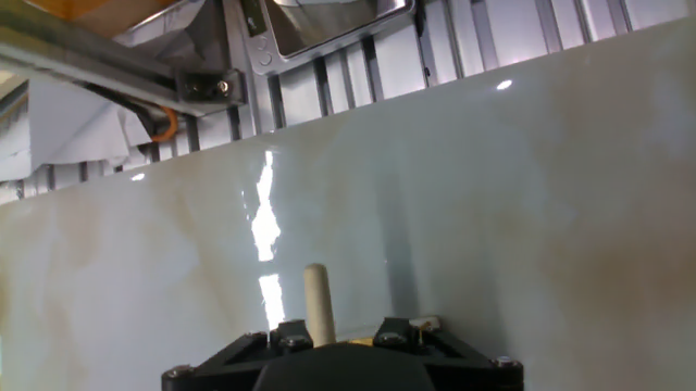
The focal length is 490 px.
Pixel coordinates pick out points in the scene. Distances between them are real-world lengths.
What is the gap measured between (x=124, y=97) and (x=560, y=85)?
11.28 inches

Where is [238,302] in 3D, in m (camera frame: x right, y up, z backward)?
(-0.084, -0.083, -0.365)

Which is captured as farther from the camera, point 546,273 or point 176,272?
point 176,272

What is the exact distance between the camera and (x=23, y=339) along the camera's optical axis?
437 millimetres

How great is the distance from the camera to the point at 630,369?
0.275m

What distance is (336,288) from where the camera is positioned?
0.340 m

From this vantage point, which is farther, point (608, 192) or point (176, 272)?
point (176, 272)

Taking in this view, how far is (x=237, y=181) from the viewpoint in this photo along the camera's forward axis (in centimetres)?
37.5

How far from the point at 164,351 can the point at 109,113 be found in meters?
0.190

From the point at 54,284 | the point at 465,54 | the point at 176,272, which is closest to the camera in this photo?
the point at 465,54

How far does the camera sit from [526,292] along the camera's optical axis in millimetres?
297

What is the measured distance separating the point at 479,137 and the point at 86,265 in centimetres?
33.8

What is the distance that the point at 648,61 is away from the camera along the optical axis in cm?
28.5

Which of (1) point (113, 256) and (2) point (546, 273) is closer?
(2) point (546, 273)

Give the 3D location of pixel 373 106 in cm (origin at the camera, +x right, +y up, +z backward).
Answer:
(1.6, 5.9, -34.2)

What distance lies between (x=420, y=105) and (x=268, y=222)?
138 mm

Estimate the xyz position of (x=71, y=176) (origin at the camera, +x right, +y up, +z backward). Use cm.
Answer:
(-24.7, 1.3, -43.5)

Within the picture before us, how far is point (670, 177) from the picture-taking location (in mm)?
276

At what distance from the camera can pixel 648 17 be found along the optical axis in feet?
0.949

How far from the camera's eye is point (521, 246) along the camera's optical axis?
0.300 meters

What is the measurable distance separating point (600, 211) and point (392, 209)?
0.125 m

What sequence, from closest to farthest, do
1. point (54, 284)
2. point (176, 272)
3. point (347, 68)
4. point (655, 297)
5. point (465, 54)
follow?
point (655, 297) → point (465, 54) → point (347, 68) → point (176, 272) → point (54, 284)

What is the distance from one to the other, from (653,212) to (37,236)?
1.574ft
